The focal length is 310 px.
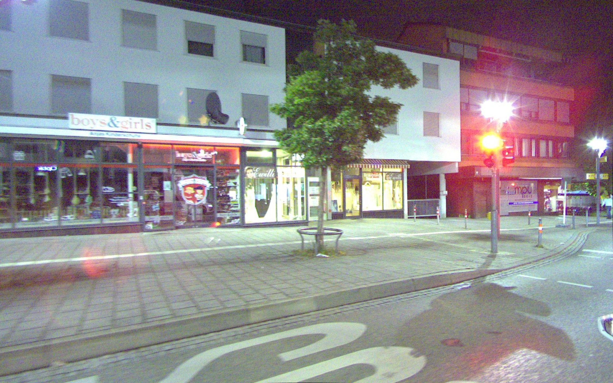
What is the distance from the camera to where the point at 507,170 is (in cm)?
2068

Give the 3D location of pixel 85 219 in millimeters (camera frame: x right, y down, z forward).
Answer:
(-7160, 786, 10083)

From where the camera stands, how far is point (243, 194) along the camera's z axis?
14716 millimetres

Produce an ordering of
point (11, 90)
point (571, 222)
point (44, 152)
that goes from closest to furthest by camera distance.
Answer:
point (11, 90)
point (571, 222)
point (44, 152)

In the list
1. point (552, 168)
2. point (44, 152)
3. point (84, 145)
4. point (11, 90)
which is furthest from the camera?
point (44, 152)

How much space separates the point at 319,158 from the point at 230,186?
255 inches

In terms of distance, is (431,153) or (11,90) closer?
(11,90)

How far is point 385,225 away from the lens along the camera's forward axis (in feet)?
45.7

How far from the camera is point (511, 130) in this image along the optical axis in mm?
24121

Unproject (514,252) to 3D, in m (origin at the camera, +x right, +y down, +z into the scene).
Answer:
(5.56, 1.54, 8.49)

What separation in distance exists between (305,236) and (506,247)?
19.8 feet

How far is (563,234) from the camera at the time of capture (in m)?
13.2

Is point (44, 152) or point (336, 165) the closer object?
point (336, 165)

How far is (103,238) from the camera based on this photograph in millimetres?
8977

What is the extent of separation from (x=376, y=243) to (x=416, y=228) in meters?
4.66

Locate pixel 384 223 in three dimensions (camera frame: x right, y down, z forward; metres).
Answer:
(3.61, 1.34, 14.91)

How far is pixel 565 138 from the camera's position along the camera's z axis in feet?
88.8

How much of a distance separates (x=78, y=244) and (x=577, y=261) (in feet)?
40.8

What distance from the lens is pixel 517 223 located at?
17940 millimetres

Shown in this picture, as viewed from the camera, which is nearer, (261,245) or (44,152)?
(261,245)

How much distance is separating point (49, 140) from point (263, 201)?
336 inches

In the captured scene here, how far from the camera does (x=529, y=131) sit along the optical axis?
81.8ft

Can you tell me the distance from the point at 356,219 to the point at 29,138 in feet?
43.9
